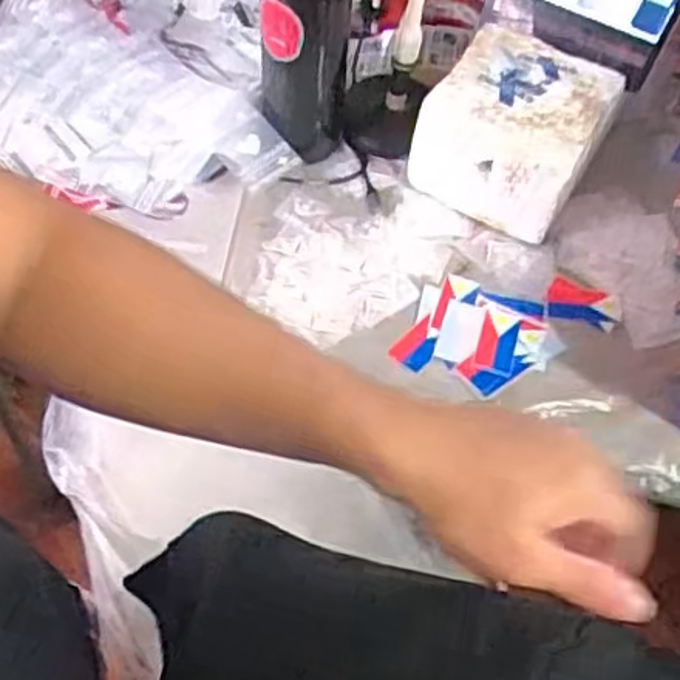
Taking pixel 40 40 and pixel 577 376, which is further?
pixel 40 40

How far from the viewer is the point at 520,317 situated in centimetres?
76.9

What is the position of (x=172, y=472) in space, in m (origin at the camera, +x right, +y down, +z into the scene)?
(-0.161, 0.125, 0.830)

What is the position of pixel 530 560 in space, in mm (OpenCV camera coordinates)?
(85, 98, 405)

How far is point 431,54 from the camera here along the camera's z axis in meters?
0.875

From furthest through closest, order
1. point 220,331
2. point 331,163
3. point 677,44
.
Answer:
point 677,44
point 331,163
point 220,331

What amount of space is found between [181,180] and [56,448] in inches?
10.80

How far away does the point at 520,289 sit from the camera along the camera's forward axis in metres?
0.790

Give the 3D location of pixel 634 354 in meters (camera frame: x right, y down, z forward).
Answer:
(0.250, 0.011, 0.759)

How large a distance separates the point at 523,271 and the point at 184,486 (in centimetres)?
37.6

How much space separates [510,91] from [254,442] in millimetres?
476

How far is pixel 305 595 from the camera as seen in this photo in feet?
1.664

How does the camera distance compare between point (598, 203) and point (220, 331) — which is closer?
point (220, 331)

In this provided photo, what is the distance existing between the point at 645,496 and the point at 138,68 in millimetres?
647

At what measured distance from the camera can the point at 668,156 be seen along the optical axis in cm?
90.7

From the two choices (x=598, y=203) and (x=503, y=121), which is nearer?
(x=503, y=121)

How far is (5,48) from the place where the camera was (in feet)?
2.951

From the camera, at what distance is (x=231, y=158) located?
0.798 meters

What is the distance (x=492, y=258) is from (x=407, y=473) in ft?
1.400

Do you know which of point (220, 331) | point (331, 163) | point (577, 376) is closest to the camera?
point (220, 331)

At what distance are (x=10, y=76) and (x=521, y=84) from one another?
0.526 metres

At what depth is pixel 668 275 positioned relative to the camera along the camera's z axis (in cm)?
80.4

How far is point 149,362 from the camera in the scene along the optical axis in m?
0.421
